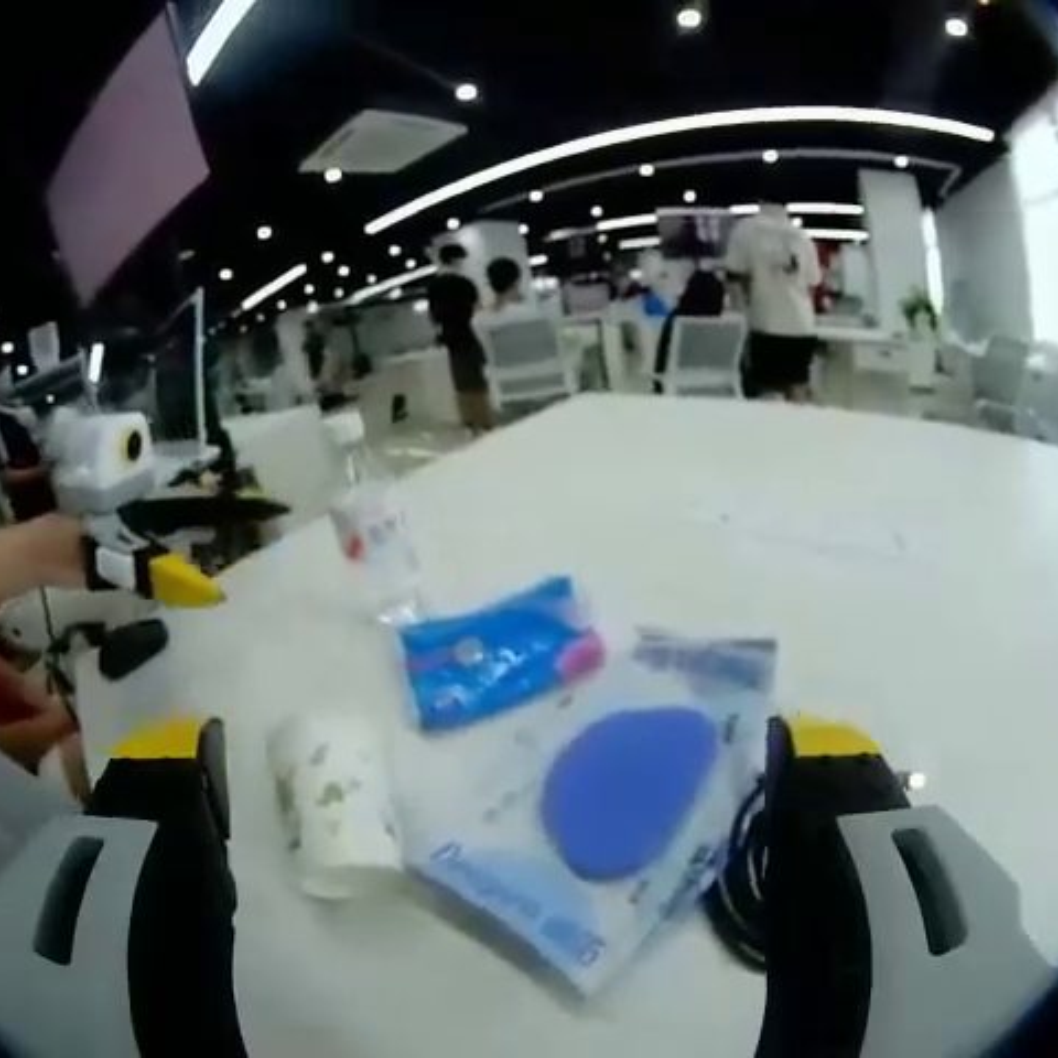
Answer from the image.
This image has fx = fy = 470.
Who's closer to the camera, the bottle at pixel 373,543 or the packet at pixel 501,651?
The packet, by the look of it.

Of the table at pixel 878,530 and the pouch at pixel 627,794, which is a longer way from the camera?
The table is further away.

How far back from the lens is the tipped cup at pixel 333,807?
I'd say 165 millimetres.

